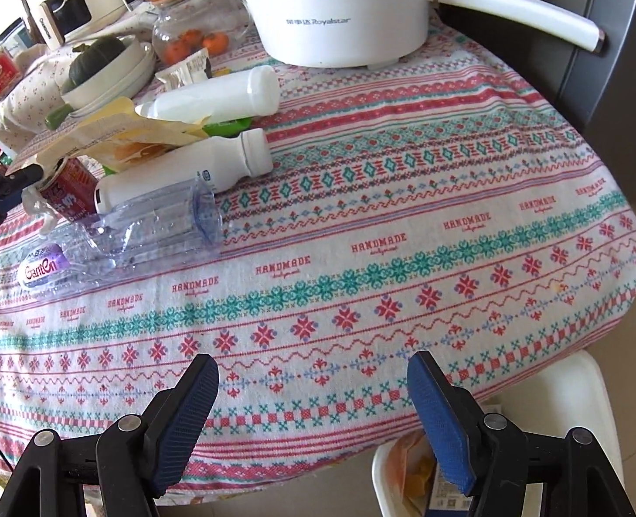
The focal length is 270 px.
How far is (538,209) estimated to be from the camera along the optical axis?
20.4 centimetres

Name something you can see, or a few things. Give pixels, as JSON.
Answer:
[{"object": "bin", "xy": [594, 393]}]

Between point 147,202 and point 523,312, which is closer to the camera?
point 523,312

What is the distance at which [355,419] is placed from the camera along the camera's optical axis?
0.17 m

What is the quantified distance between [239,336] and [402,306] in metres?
0.11

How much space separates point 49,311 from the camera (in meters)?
0.23

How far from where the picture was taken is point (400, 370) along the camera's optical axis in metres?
0.18

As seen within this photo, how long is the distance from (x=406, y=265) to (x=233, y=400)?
0.474ft

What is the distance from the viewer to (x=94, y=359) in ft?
0.67

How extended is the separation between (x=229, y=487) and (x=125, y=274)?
194 mm

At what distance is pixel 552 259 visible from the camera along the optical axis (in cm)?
18.4

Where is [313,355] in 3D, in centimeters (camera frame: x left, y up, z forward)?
(0.3, -6.1, 18.9)

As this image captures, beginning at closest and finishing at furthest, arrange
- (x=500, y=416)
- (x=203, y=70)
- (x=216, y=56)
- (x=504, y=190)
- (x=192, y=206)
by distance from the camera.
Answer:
(x=500, y=416) < (x=192, y=206) < (x=504, y=190) < (x=203, y=70) < (x=216, y=56)

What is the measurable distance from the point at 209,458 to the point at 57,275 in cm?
19.4

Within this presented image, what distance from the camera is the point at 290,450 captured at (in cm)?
16.5

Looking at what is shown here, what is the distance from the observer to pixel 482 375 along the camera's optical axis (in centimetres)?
16.3

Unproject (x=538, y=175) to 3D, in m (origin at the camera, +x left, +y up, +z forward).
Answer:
(-0.190, 0.073, 0.215)

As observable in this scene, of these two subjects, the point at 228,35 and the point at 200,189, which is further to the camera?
the point at 228,35
